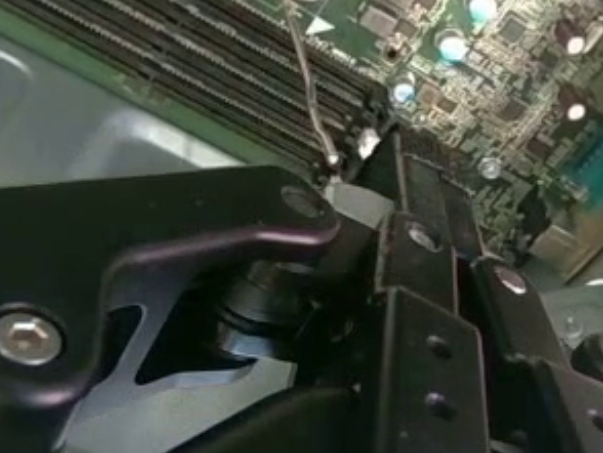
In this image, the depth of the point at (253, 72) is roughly 0.26 metres.
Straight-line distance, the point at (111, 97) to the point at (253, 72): 0.05 metres.
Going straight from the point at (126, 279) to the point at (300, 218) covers 0.03 metres.
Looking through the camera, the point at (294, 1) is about 0.24 metres away.
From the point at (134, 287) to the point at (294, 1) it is 0.17 metres.
